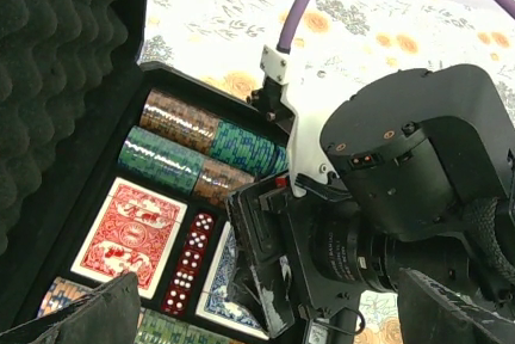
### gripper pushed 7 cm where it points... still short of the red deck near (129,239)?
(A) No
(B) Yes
(B) Yes

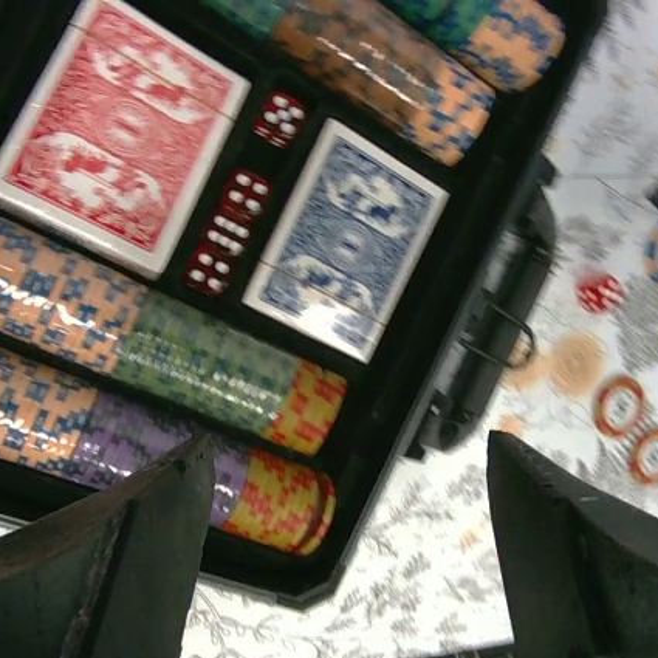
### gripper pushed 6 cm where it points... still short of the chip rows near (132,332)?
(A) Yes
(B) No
(A) Yes

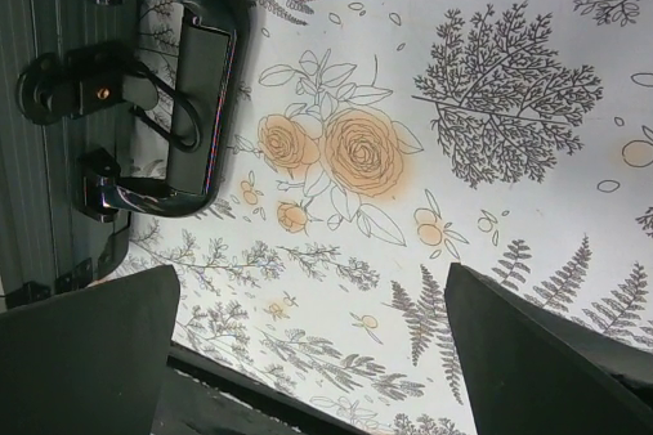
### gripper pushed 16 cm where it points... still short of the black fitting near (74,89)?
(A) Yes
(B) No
(B) No

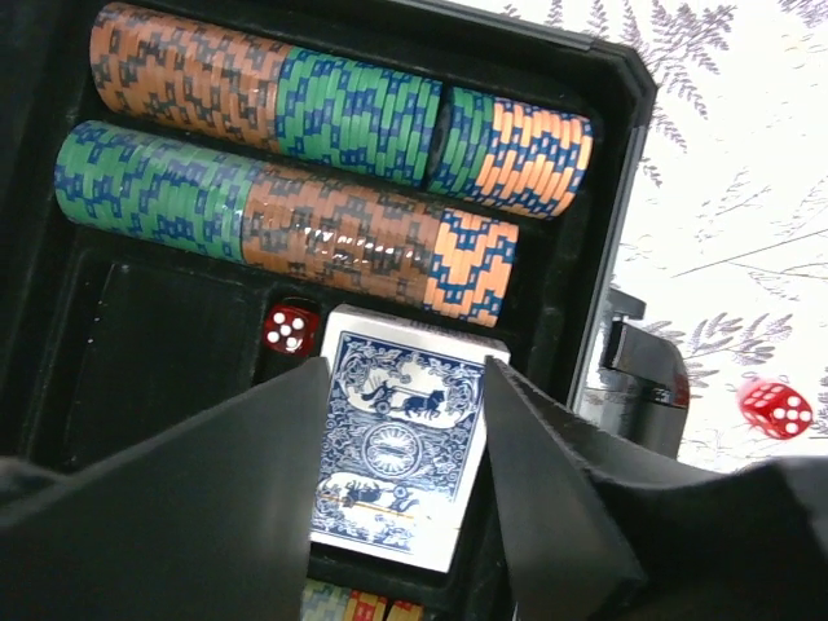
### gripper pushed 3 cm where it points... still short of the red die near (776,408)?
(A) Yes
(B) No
(B) No

